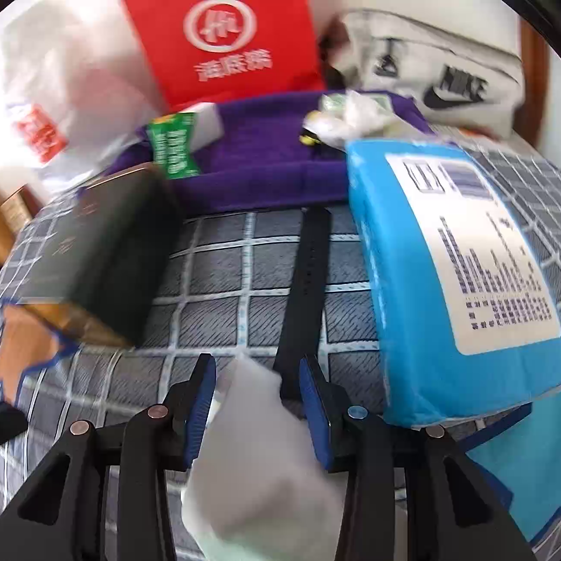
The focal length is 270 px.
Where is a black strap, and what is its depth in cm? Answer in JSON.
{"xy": [300, 328], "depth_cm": 14.1}
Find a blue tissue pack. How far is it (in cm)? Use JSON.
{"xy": [471, 332], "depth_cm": 6.5}
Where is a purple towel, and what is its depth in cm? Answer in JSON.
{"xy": [272, 150], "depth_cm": 24.2}
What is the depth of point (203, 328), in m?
0.153
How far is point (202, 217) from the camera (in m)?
0.208
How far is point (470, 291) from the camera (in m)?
0.072
